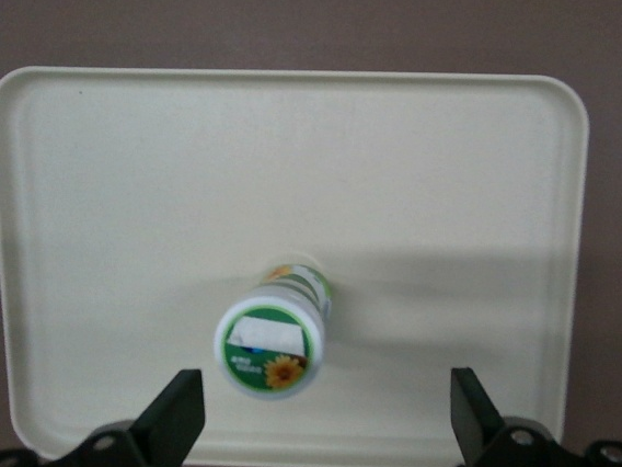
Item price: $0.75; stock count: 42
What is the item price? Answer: The item price is $0.75.
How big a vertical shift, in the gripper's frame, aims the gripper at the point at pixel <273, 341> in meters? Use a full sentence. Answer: The up/down move of the end effector in its own frame that lines it up with the point at pixel <273, 341> is 0.004 meters up.
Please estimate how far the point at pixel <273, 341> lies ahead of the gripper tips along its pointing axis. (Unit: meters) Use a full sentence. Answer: In the pointing direction, the distance still to close between the jaws and the point at pixel <273, 341> is 0.017 meters.
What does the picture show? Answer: A small white container with a green flower-decorated lid label stands on a cream tray, with two black gripper fingers at the bottom edge.
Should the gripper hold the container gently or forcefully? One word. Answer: Gently
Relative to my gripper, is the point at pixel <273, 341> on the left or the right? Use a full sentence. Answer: Aligning the TCP with the point at pixel <273, 341> requires a shift to the left.
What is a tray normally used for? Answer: Carrying or holding items
